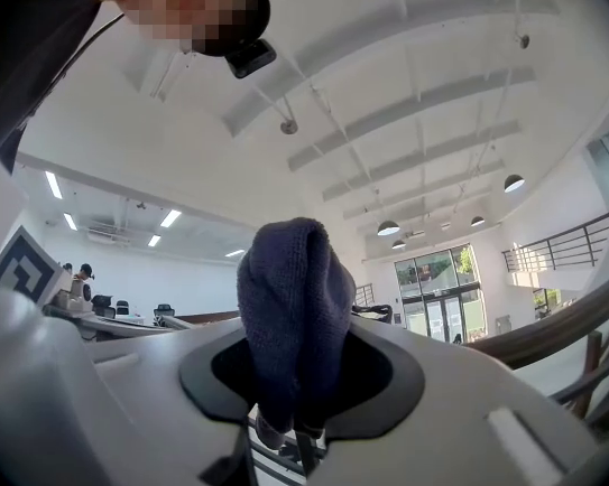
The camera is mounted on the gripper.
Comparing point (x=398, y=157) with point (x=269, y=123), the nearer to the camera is point (x=269, y=123).
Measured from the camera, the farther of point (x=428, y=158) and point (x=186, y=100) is point (x=428, y=158).
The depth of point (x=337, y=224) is 3.98 m.
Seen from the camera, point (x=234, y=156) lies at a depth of 1.74 m.
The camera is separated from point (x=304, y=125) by 1.89 m.
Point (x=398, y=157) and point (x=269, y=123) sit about 2.23 m from each other.
